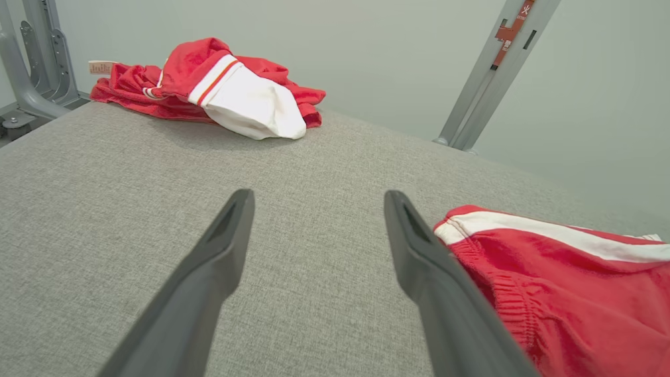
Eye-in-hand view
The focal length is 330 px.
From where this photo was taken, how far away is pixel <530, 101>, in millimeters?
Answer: 670 millimeters
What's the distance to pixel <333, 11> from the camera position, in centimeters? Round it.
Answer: 64 centimeters
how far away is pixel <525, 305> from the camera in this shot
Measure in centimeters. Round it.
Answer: 18 centimeters
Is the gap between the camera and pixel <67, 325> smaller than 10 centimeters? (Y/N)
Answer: N
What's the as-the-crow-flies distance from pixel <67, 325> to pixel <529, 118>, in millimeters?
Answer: 791 millimeters
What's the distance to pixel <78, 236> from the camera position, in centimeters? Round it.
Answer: 20 centimeters
